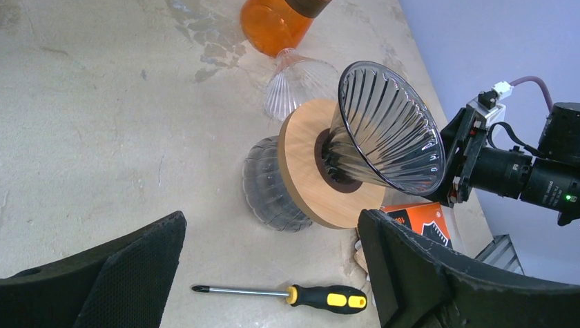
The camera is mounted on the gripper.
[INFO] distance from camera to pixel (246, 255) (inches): 11.9
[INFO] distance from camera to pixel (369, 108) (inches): 10.1
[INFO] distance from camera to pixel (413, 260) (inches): 3.5
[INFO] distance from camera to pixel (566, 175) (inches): 12.0
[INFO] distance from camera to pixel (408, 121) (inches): 10.0
